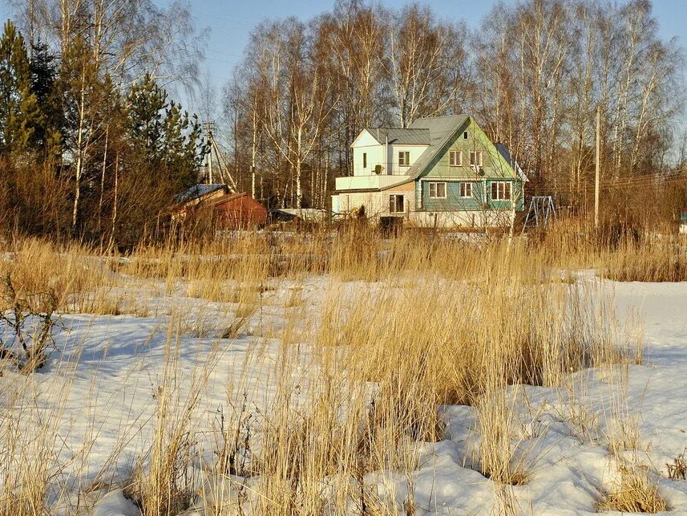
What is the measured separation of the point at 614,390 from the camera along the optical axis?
15.8ft

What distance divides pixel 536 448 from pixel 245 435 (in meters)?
1.53

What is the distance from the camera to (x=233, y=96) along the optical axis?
43.9m

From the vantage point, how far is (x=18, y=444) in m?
3.06

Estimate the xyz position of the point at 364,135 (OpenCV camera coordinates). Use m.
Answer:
(1.07, -6.36, 38.26)

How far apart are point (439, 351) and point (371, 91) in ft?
116

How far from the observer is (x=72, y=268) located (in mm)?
9120

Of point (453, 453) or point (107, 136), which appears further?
point (107, 136)

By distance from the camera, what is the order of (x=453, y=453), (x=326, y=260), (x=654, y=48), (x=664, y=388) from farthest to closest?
1. (x=654, y=48)
2. (x=326, y=260)
3. (x=664, y=388)
4. (x=453, y=453)

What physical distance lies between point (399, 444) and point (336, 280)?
270cm

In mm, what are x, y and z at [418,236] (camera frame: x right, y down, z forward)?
(1116, -324, 11095)

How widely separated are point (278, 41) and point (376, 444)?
36.1 metres

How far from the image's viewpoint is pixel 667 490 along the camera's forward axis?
3.30 meters

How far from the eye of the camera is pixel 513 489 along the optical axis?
128 inches

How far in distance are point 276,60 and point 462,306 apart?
33.1 meters

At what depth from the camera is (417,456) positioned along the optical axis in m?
3.49

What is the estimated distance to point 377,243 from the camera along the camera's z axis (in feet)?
39.0

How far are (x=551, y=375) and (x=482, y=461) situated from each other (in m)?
1.81

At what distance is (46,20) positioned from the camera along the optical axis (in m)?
22.9

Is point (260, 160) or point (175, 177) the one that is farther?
point (260, 160)

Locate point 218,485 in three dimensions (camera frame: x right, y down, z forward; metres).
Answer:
(-0.50, 0.92, 2.95)

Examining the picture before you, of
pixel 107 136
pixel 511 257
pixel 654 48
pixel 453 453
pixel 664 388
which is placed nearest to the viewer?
pixel 453 453

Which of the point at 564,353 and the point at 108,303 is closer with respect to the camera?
the point at 564,353
